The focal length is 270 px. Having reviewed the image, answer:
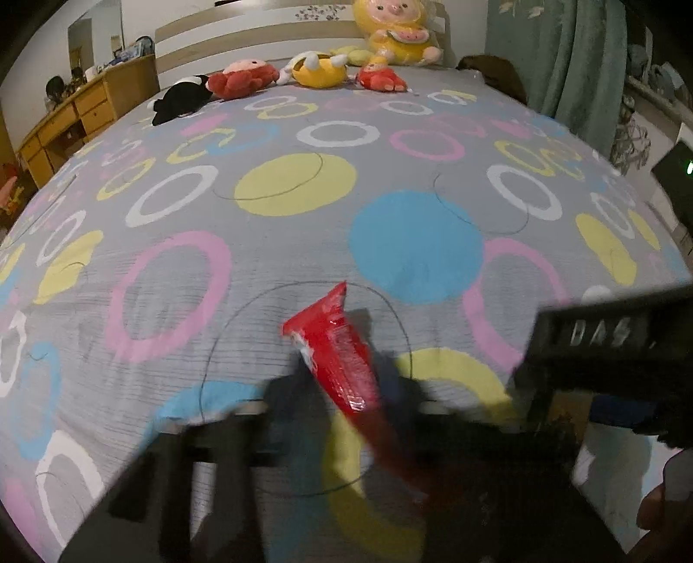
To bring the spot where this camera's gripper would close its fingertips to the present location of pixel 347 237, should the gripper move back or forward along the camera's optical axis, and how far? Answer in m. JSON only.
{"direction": "forward", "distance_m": 0.044}

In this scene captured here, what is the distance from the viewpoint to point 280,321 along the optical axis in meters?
0.136

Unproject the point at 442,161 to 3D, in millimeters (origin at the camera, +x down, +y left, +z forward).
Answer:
(-143, -108, 254)

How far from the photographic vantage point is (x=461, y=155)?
271 millimetres

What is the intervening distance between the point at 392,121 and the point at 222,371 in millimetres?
383

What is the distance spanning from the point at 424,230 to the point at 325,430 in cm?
14.5

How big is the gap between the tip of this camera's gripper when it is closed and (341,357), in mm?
27

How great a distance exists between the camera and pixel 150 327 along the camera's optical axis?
0.130m

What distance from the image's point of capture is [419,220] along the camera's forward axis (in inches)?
7.40

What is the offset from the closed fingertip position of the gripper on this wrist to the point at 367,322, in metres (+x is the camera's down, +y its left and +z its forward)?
(-0.019, -0.012, 0.007)

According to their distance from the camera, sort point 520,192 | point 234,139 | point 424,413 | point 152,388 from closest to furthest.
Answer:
point 424,413, point 152,388, point 520,192, point 234,139

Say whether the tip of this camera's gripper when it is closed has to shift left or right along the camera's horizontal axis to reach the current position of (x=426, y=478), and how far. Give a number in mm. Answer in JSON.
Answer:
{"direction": "right", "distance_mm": 36}

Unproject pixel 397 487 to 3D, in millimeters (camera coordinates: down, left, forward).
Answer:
(83, -23, 89)

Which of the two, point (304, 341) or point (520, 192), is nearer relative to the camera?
point (304, 341)

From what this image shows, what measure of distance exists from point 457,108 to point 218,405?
644 mm

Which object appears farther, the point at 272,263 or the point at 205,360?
the point at 272,263

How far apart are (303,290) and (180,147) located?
34.8 centimetres

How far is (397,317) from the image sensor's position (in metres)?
0.139

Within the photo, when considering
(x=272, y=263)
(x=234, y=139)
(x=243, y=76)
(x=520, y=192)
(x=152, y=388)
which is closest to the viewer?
(x=152, y=388)

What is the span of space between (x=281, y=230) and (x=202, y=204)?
0.297 feet

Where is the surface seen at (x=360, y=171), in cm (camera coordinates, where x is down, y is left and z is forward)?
(-11.2, -1.5, 22.9)

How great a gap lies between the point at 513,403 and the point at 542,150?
0.493 m

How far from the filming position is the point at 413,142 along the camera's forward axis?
0.927ft

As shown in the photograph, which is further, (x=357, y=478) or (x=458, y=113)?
(x=458, y=113)

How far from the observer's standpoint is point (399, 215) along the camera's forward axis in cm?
19.0

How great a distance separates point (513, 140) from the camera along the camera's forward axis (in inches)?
13.59

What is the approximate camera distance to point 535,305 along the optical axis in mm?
146
